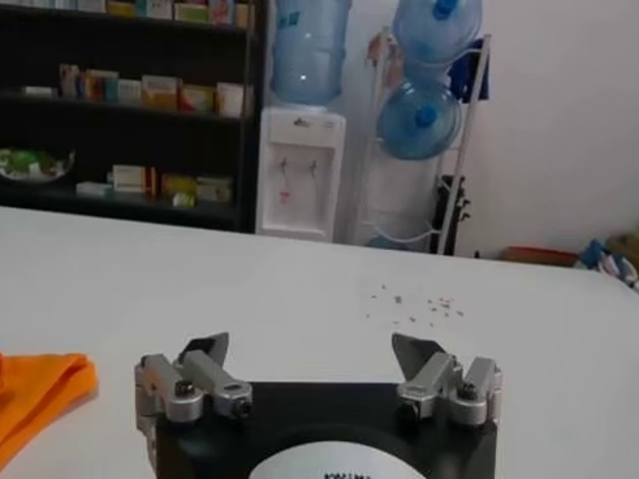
Input: nearer the camera? the spot at pixel [82, 277] or the spot at pixel [290, 193]
Output: Should be the spot at pixel [82, 277].
Input: Could you estimate how far the spot at pixel [130, 445] is from the camera?
Output: Maybe 0.28 metres.
Input: Taking 2.8 metres as the threshold, is the spot at pixel [39, 120] beyond it from the camera? (Y/N)
Output: N.
